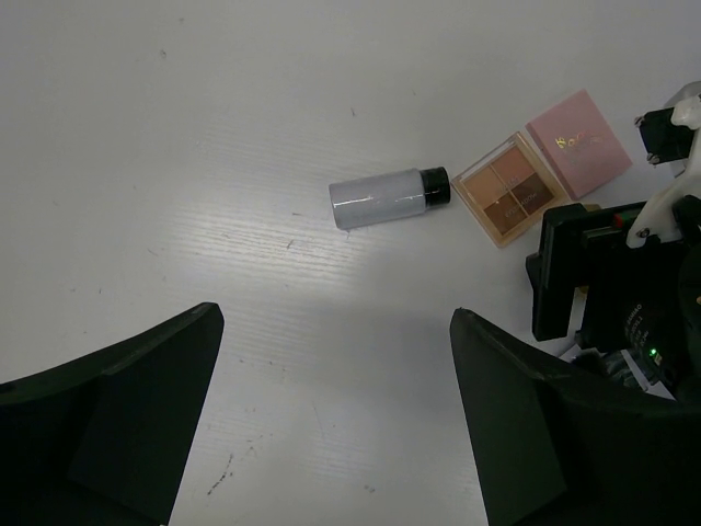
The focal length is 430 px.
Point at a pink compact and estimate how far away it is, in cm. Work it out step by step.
Location: (573, 136)
Edges: (555, 106), (603, 183)
Span in the image = √((603 − 555)² + (183 − 106)²) = 91 px
Actual span ≈ 7.3 cm
Distance from the camera = focal length × actual span / span in the image = 430 × 7.3 / 91 = 34.5 cm
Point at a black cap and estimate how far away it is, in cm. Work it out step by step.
Location: (436, 185)
Edges: (433, 169), (440, 204)
Span in the image = √((440 − 433)² + (204 − 169)²) = 36 px
Actual span ≈ 2.7 cm
Distance from the camera = focal length × actual span / span in the image = 430 × 2.7 / 36 = 32.2 cm
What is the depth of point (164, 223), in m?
0.360
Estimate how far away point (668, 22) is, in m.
0.345
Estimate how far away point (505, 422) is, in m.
0.097
